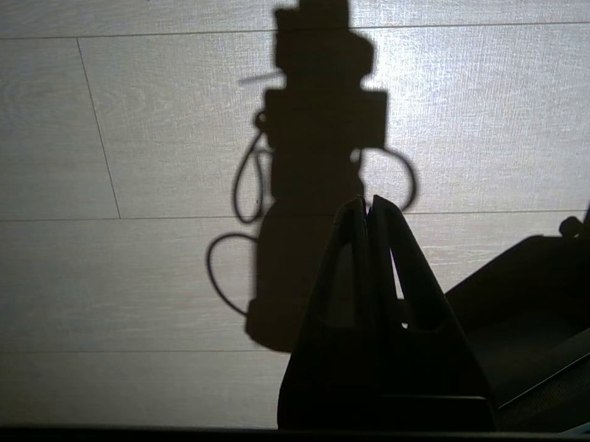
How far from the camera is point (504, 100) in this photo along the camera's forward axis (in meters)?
0.399

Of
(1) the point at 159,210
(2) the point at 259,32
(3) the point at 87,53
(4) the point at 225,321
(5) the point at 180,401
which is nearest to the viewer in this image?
(2) the point at 259,32

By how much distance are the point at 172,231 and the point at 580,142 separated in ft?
1.555

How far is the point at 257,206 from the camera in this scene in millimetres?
472

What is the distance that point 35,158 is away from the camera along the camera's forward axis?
482 mm

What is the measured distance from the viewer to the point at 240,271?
0.507 metres

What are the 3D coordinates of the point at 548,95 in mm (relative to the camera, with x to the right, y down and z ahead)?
(264, -131, 393)

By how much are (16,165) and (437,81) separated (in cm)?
48.0

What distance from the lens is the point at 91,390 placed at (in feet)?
2.020

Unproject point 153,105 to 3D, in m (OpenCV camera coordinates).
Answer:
(-0.149, -0.123, 0.443)

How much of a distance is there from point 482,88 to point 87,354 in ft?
2.015

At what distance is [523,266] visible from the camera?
463mm

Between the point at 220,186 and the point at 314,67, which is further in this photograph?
the point at 220,186

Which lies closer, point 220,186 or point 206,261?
point 220,186

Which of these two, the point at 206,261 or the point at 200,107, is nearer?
the point at 200,107

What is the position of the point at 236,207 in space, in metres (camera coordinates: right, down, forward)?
(-0.066, -0.015, 0.476)

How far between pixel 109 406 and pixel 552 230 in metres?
0.666

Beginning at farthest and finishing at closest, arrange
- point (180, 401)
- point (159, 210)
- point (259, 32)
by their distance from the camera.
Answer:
point (180, 401), point (159, 210), point (259, 32)

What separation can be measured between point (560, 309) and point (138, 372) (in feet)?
1.894

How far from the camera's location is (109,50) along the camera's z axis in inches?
16.81

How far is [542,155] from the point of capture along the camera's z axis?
415 millimetres

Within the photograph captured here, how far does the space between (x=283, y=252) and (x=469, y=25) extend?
0.315m

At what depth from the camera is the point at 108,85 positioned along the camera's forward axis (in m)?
0.440
